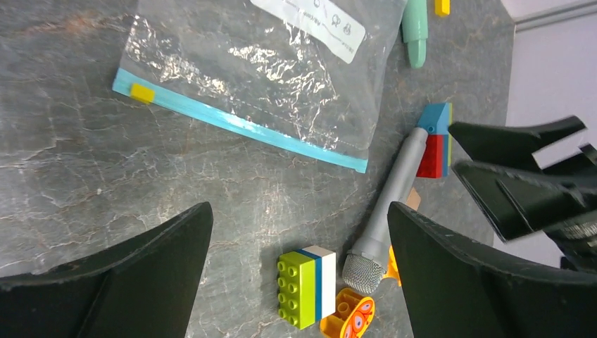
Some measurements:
Can you tell how far the spot at 454,258 is from the camera? No need to be exact. Write numbers in words.
Eighty-three millimetres.
Can you tell how far the spot at 478,139 is from the camera? No need to be exact. Write numbers in words.
Three hundred thirty-one millimetres.
Can you tell how far the spot at 204,152 is from the camera? No need to be exact. Write numbers in words.
Two hundred forty-four millimetres.
Can you tell how far the spot at 455,189 is from the camera? No need to be exact. Write numbers in words.
Five hundred sixty-two millimetres.
Can you tell how far the spot at 464,257 is from the camera? No need to be exact. Write numbers in words.
Eighty millimetres.
Can you tell how far the spot at 307,137 is from the camera? No need to be exact. Write numbers in words.
Three hundred nine millimetres.
Using depth, how far is the spot at 307,137 from the spot at 455,189? No need to be exact. Write numbers in words.
Three hundred eighty-one millimetres.
what is distance of the spot at 18,160 to the camera
No need to be exact. Write numbers in words.
One hundred seventy-two millimetres.
